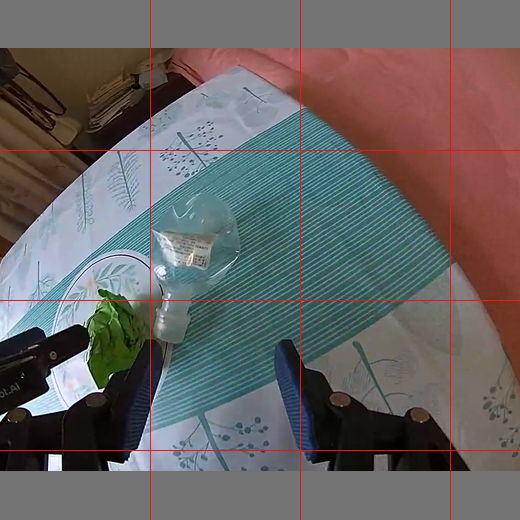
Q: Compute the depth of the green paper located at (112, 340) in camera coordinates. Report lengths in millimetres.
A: roughly 213 millimetres
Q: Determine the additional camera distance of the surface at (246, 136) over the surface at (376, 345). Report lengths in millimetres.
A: roughly 131 millimetres
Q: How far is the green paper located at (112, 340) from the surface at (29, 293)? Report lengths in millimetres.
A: roughly 295 millimetres
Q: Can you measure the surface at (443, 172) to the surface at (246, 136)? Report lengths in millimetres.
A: roughly 313 millimetres
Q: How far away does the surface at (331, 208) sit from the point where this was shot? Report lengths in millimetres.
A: roughly 240 millimetres
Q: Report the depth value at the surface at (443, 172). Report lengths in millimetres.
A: roughly 361 millimetres
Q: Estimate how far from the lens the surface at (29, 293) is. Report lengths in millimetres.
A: roughly 354 millimetres
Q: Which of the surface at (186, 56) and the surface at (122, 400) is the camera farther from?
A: the surface at (186, 56)
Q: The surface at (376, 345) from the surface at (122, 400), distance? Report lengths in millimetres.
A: roughly 169 millimetres
